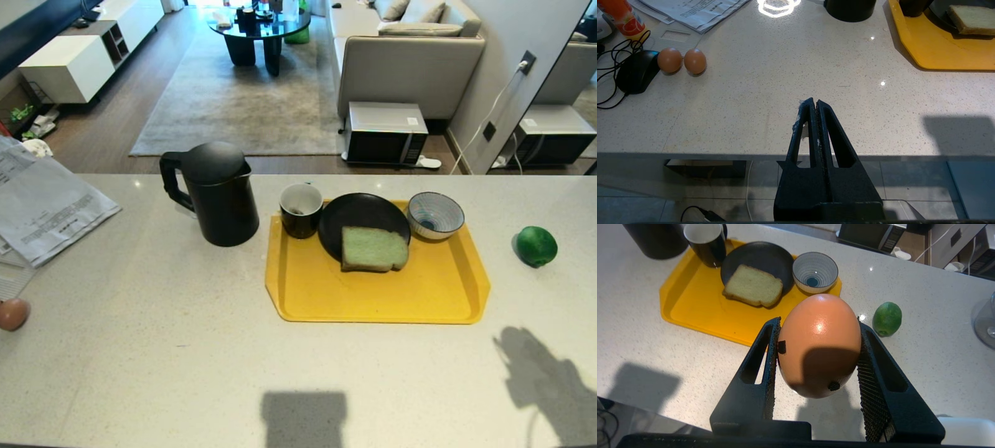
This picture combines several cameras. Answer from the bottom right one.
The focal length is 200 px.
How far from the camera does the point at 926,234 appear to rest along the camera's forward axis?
5.822ft

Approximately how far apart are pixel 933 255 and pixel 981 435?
167.2 cm

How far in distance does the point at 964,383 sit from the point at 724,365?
557mm

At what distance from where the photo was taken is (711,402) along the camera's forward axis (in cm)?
42.1

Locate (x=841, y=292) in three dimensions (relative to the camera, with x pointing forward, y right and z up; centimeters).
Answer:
(54.3, 12.3, 11.7)

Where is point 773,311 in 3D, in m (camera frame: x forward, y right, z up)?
(0.515, -0.058, 0.061)

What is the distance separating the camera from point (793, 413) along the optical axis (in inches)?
16.52

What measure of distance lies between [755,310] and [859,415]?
0.348m

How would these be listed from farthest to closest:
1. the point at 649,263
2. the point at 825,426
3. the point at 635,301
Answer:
the point at 649,263
the point at 635,301
the point at 825,426

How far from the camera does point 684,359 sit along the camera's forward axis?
456 millimetres

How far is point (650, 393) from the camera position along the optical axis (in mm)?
423

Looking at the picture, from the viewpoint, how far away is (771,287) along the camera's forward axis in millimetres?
506

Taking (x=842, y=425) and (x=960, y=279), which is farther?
(x=960, y=279)

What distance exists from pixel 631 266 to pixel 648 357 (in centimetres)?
29.1

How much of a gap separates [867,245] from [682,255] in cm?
153.6

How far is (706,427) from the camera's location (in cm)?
40.2

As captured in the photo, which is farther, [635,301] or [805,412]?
[635,301]

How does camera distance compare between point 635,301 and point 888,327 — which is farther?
point 635,301

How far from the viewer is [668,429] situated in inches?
43.22

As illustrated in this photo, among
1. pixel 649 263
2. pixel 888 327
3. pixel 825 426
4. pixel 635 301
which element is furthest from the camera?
pixel 649 263

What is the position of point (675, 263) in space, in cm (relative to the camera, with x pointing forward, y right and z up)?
(56.9, -33.9, 20.6)

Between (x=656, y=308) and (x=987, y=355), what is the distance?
32.80 inches

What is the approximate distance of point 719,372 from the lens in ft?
1.469
